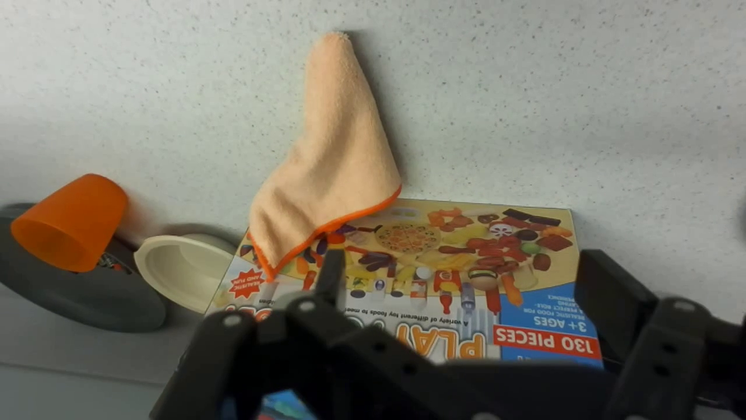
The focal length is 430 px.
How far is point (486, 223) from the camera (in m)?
0.358
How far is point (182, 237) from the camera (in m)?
0.448
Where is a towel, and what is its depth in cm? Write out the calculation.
Position in the image: (335, 181)
Edges: (289, 150), (399, 193)
Size in the image = √((399 − 289)² + (193 − 150)²) = 118 px
Real size ≈ 9.2 cm
Depth = focal length × real size / size in the image = 430 × 9.2 / 118 = 33.5 cm
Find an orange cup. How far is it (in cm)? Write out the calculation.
Position in the image: (63, 229)
Edges: (44, 260), (94, 174)
Size in the image = √((94 − 44)² + (260 − 174)²) = 99 px
Real size ≈ 9.5 cm
Depth = focal length × real size / size in the image = 430 × 9.5 / 99 = 41.3 cm
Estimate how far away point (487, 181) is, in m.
0.360
